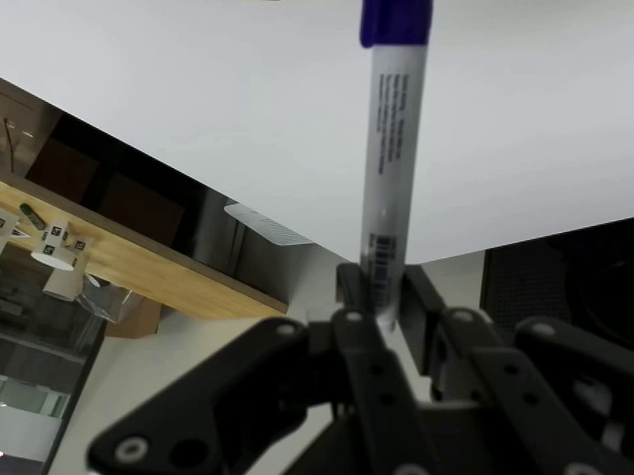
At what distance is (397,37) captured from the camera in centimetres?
12.5

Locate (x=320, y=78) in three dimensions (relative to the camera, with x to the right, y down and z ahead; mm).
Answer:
(3, -145, 442)

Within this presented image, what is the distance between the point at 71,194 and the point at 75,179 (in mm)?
72

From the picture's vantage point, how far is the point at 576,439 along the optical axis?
0.256 ft

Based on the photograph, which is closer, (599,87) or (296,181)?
(599,87)

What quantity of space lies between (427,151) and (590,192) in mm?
171

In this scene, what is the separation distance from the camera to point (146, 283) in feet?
5.071

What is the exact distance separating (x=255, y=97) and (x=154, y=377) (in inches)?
70.36

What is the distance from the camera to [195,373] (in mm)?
102

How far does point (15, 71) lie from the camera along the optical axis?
1.777 ft

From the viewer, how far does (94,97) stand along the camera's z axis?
0.552 meters

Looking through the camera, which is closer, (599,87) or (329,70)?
(599,87)

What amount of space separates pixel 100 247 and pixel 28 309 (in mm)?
3551

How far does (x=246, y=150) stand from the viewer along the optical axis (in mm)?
579

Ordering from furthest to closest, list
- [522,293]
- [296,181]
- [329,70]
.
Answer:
[522,293] > [296,181] > [329,70]

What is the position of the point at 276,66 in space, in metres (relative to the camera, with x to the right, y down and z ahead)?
(-0.037, -0.156, 0.441)

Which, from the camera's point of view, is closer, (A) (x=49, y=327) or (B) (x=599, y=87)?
(B) (x=599, y=87)

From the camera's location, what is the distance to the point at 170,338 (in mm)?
2030

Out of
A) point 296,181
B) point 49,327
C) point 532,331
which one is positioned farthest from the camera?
point 49,327

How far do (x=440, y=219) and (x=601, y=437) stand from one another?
0.528 m

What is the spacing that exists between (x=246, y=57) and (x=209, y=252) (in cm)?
150.8

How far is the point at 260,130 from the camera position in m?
0.539

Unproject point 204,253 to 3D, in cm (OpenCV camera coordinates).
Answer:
(-44.9, 6.4, 190.7)
